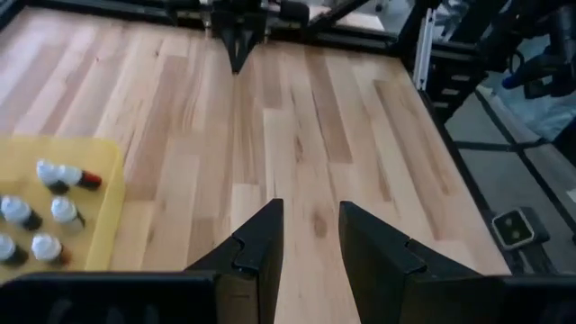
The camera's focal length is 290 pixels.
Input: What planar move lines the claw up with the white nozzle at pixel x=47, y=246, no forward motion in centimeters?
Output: left 22.3, down 9.8
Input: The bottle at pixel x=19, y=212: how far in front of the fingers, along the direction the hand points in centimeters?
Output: 13.8
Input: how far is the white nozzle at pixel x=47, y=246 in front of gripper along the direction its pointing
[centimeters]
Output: 11.5
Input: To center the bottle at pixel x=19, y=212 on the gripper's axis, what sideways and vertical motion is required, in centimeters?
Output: left 26.1, down 7.8
